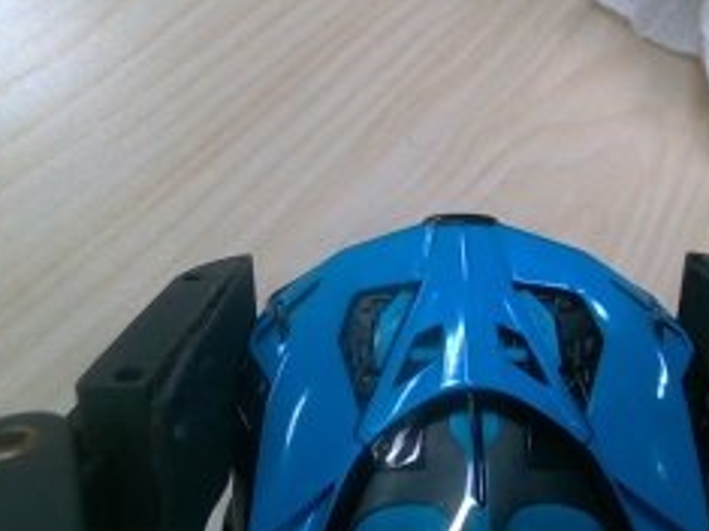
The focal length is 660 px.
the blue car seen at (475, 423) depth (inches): 3
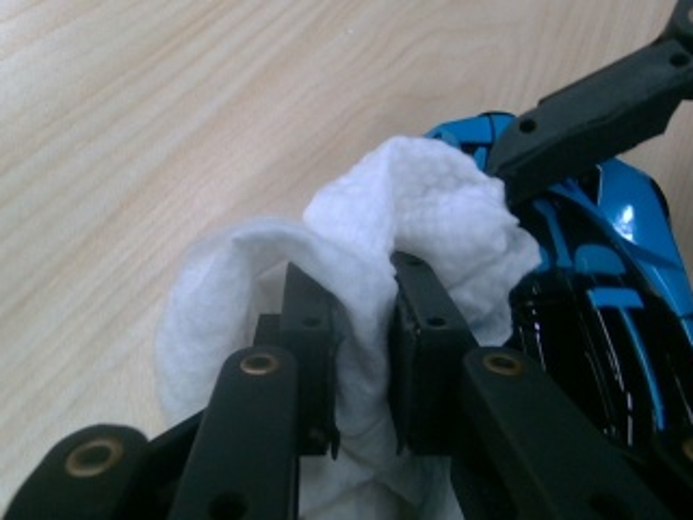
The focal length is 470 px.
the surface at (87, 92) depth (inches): 5
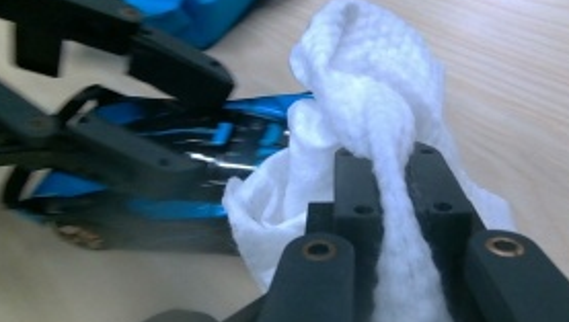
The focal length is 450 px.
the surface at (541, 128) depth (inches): 7
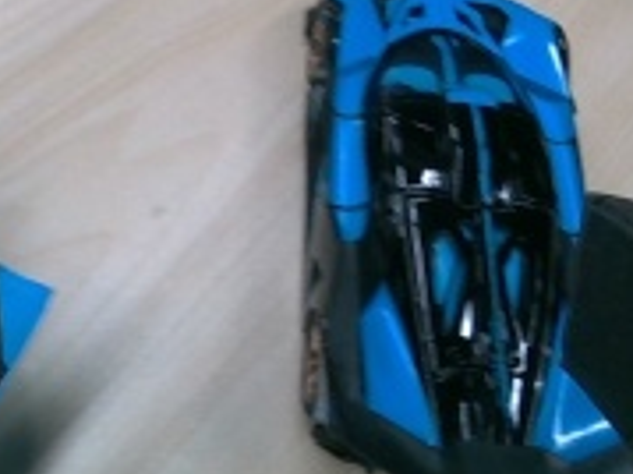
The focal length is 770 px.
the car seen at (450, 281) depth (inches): 6
